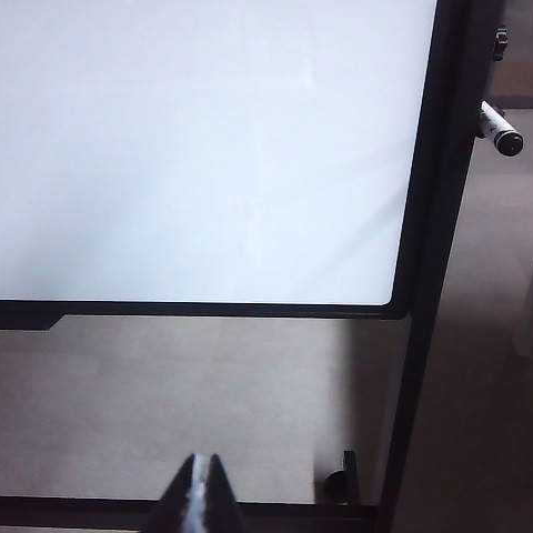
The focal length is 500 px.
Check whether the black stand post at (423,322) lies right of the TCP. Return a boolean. True
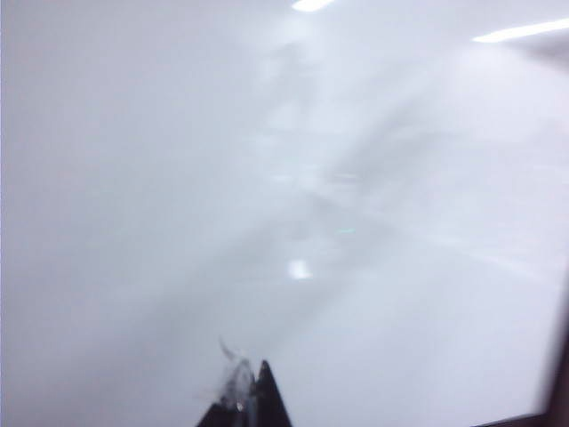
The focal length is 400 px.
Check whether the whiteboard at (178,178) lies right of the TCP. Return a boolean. False
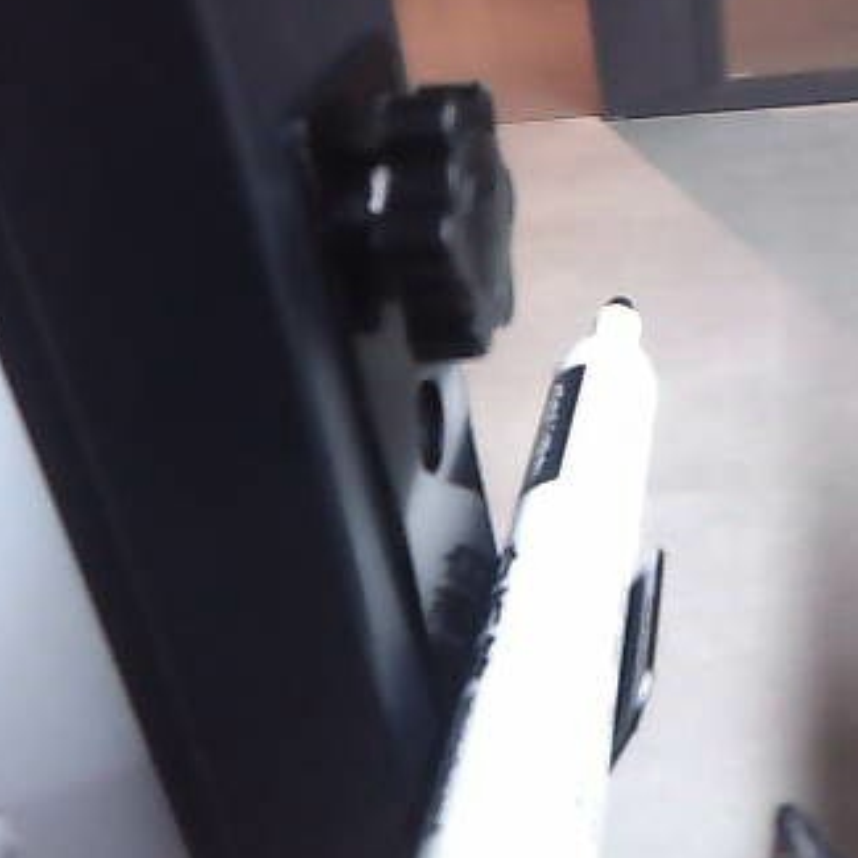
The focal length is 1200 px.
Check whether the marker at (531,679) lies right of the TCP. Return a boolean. True
